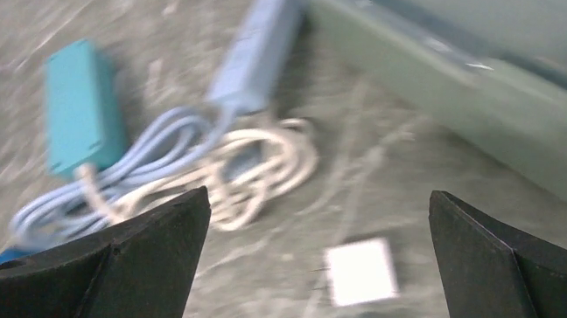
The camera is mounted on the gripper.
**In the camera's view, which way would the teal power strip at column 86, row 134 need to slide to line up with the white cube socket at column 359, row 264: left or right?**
right

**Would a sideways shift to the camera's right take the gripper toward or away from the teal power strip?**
away from

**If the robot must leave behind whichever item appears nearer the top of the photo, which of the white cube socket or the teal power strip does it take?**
the white cube socket

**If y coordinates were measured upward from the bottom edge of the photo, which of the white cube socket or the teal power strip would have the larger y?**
the teal power strip

